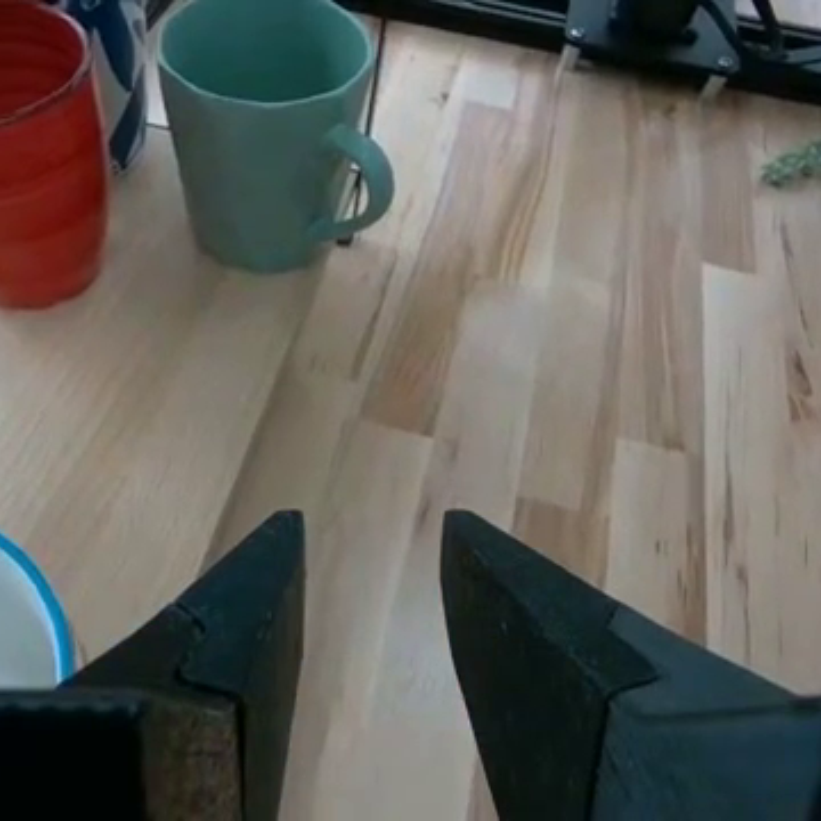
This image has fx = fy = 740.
Prompt: Were the photo reflected across its vertical midline, where would the teal green mug end up, right or left?
Response: right

Prompt: If an object at the centre and the teal green mug were listed from left to right, would the teal green mug be listed before or after the centre object?
Response: before

